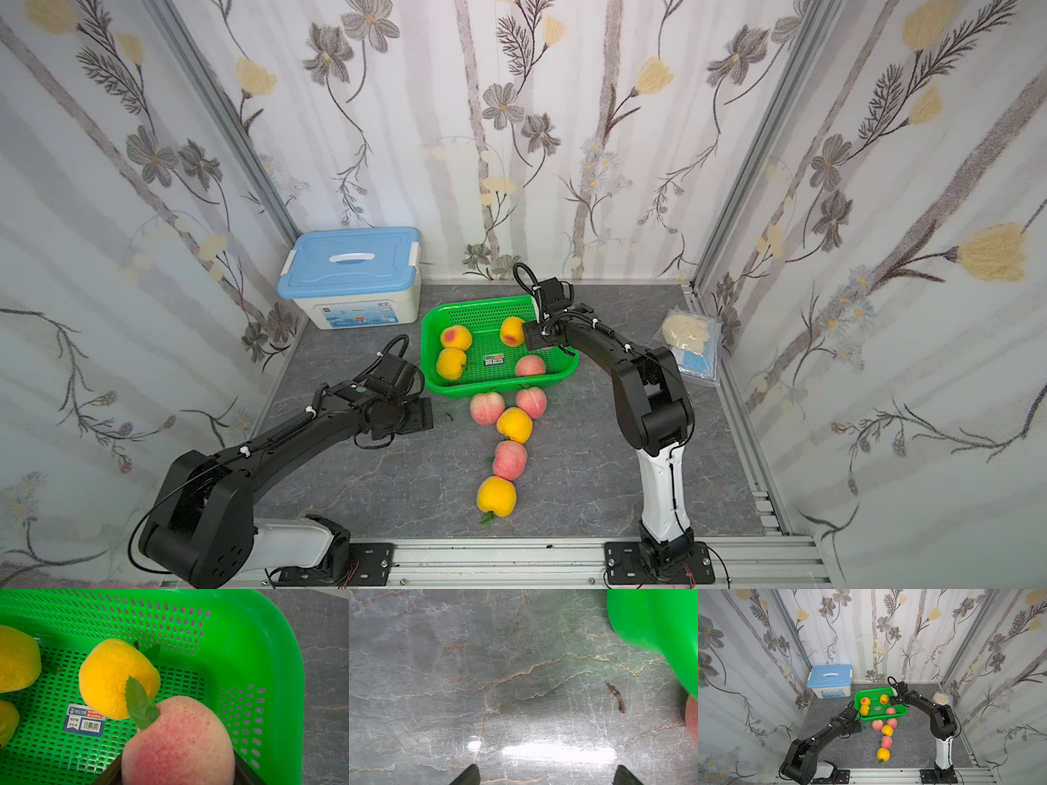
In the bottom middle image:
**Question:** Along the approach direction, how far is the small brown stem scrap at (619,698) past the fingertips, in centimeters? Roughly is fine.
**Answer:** About 6 cm.

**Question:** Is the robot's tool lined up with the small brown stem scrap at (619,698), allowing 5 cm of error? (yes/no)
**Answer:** No.

